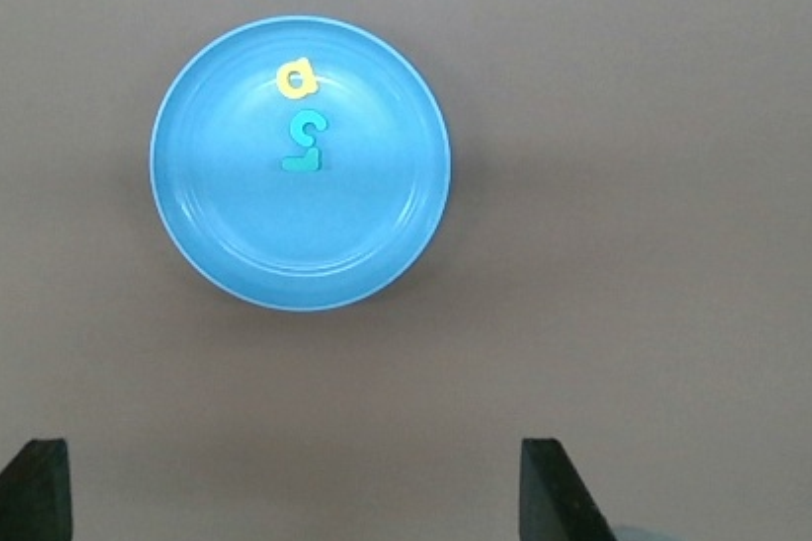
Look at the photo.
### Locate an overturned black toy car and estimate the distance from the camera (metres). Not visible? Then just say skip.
skip

